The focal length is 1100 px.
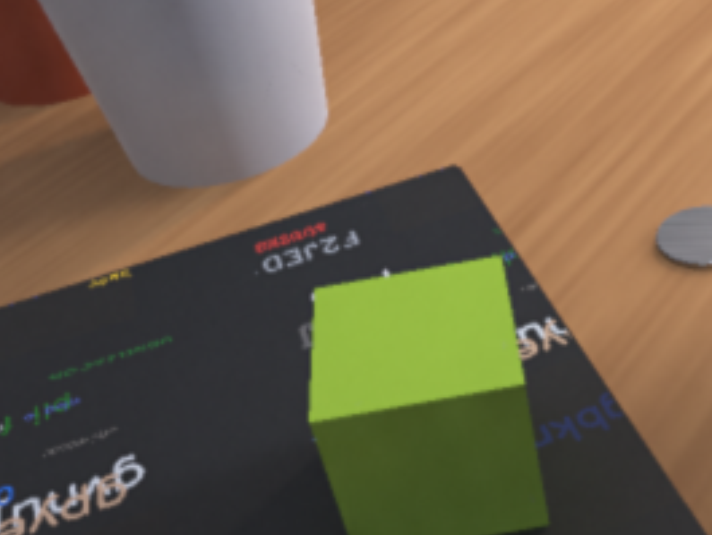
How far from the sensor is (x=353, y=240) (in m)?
0.254

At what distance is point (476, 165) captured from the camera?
0.293 meters

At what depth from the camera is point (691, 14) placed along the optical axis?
0.336 metres

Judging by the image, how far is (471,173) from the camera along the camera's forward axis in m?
0.290

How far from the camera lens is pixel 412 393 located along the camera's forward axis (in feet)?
0.532

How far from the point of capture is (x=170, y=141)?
11.95 inches

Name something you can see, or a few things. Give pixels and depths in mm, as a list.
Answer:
- cube (423, 409): 161 mm
- coin (705, 237): 244 mm
- book (237, 514): 195 mm
- cylinder (1, 14): 358 mm

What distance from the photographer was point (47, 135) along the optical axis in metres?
0.359

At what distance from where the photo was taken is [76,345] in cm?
24.5
